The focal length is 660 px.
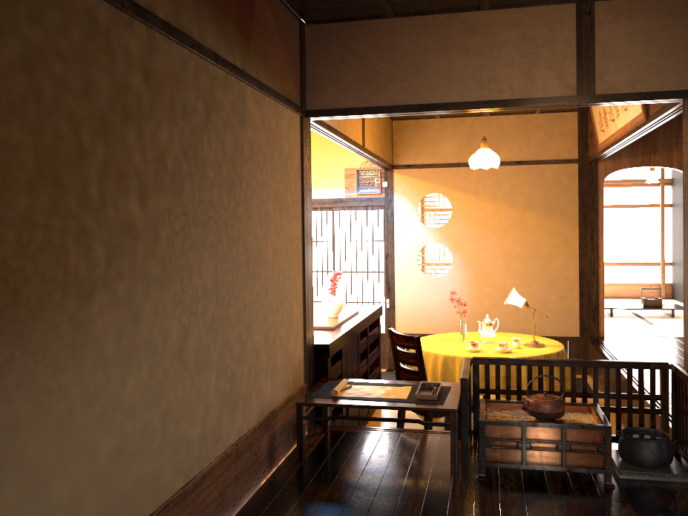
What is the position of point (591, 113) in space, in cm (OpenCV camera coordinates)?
(251, -147, 662)

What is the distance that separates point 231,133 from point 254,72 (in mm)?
475

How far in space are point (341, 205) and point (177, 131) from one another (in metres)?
5.69

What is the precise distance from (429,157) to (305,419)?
4878mm

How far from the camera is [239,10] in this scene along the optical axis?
3104 mm

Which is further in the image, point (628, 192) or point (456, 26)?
point (628, 192)

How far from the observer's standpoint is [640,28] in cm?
374

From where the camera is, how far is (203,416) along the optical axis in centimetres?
272

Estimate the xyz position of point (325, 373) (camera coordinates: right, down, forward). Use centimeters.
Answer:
(-12, 76, 437)

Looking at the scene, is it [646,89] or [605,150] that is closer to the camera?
[646,89]

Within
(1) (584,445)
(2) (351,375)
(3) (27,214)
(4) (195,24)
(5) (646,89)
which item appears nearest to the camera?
(3) (27,214)

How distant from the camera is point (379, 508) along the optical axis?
10.0 feet

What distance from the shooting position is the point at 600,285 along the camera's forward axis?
7.53 m

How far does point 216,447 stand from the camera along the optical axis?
9.34 ft

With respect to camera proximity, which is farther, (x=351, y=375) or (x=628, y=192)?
(x=628, y=192)

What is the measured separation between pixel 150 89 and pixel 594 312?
6469mm

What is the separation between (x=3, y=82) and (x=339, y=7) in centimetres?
265

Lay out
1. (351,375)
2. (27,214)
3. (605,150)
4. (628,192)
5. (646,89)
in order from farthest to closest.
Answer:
(628,192) > (605,150) > (351,375) > (646,89) > (27,214)

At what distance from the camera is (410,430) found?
4218 mm

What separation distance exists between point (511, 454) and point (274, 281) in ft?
5.04

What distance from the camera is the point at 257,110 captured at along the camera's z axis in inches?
132

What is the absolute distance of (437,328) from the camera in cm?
796

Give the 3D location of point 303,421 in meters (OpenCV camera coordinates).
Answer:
(-0.22, 0.90, 3.65)
